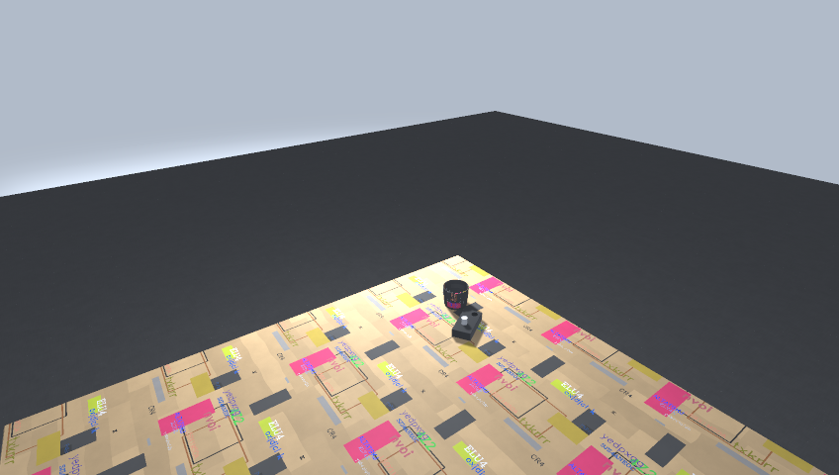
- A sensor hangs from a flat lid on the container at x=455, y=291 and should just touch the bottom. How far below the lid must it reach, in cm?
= 4.7
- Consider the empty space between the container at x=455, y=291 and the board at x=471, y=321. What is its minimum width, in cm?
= 2.1
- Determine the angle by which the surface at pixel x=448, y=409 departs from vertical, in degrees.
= 90
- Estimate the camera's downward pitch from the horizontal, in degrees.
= 26
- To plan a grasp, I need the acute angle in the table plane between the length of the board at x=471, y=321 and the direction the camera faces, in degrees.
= 24
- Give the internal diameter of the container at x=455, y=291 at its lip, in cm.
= 5.9
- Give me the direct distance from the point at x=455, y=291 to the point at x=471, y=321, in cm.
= 12.8
